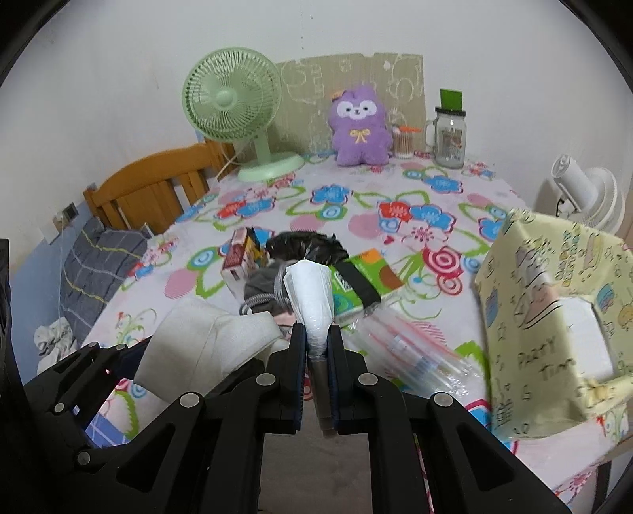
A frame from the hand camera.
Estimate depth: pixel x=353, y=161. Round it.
Roughly 20 inches
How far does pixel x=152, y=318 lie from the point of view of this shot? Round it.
Roughly 10 inches
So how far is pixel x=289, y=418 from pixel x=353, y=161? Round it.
Roughly 21 inches
